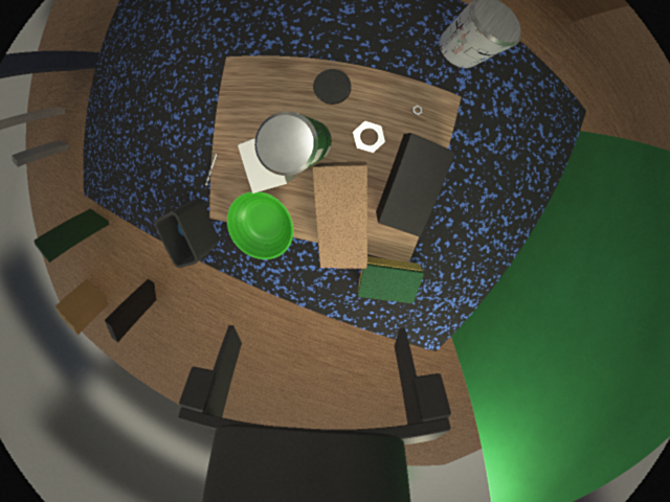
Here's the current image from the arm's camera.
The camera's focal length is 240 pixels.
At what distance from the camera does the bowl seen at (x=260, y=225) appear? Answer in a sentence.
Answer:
The bowl seen at (x=260, y=225) has a depth from the camera of 15.1 inches.
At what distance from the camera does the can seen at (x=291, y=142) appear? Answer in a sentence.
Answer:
The can seen at (x=291, y=142) has a depth from the camera of 8.3 inches.
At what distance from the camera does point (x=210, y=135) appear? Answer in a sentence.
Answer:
Point (x=210, y=135) has a depth from the camera of 12.7 inches.
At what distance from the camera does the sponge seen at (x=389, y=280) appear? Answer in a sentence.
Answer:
The sponge seen at (x=389, y=280) has a depth from the camera of 14.8 inches.
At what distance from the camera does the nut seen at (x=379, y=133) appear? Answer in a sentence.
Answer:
The nut seen at (x=379, y=133) has a depth from the camera of 11.3 inches.
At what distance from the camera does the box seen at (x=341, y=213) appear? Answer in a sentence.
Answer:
The box seen at (x=341, y=213) has a depth from the camera of 12.4 inches.
